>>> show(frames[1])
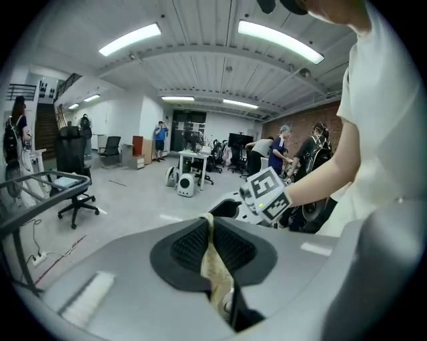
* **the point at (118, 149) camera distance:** 8.8 ft.
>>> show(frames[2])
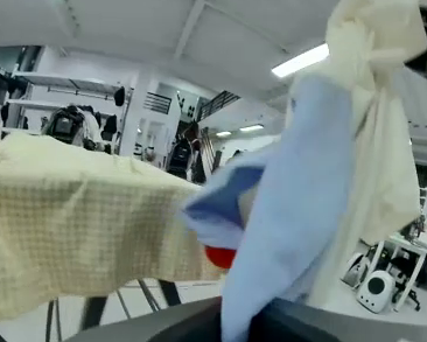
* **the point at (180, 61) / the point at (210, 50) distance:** 2.1 ft.
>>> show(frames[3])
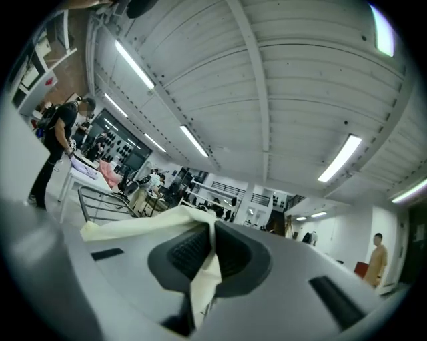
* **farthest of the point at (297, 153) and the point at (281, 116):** The point at (297, 153).
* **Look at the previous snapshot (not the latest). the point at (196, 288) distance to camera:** 3.9 ft.
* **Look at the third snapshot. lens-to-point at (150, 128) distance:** 11.5 ft.
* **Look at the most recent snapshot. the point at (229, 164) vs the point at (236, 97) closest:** The point at (236, 97).
